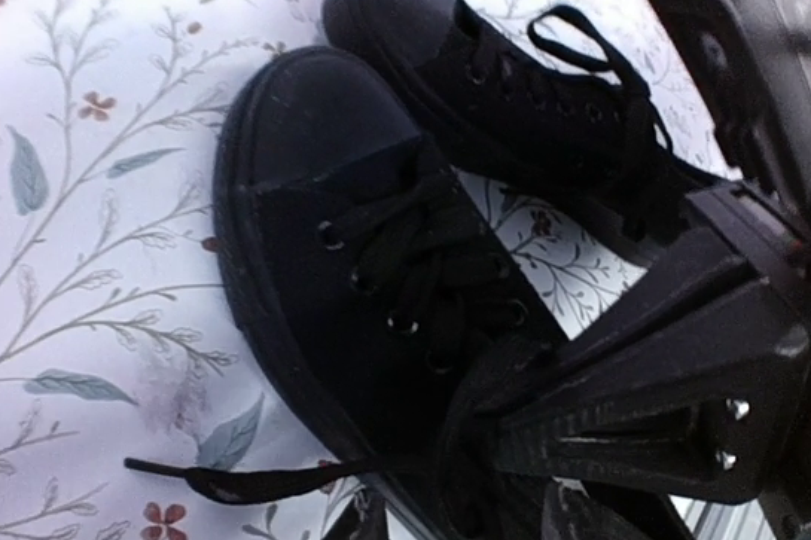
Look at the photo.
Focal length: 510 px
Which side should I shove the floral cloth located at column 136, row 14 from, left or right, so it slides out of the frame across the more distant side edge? left
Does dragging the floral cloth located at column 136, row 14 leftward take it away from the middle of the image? yes
